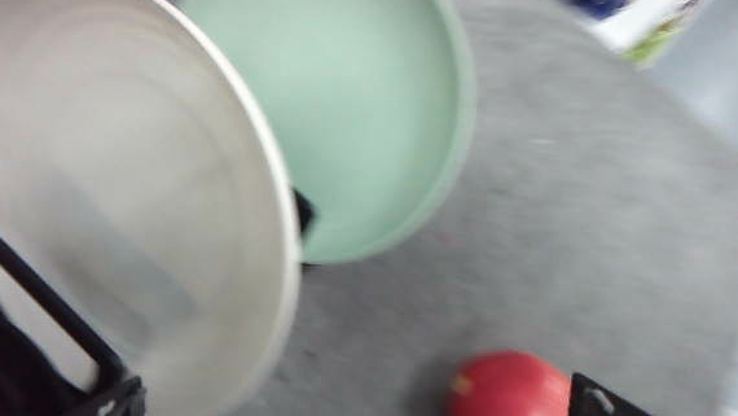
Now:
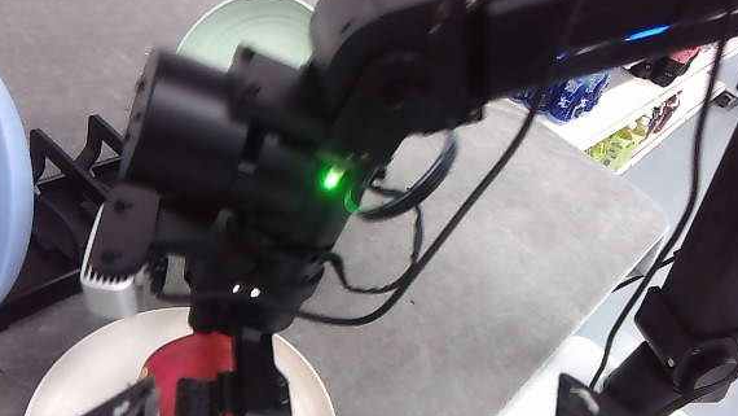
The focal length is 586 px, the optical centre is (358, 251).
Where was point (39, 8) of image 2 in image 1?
out of view
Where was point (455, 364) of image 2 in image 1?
out of view
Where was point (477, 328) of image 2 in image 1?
out of view
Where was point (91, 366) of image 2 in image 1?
out of view
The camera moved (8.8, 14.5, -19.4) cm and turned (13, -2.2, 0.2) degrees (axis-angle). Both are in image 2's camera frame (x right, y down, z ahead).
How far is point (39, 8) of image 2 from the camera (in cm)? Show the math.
Same point in image 1: out of view, so can't triangulate
Depth ≈ 73.8 cm
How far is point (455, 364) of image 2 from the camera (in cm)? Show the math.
Same point in image 1: out of view, so can't triangulate
Depth ≈ 54.3 cm
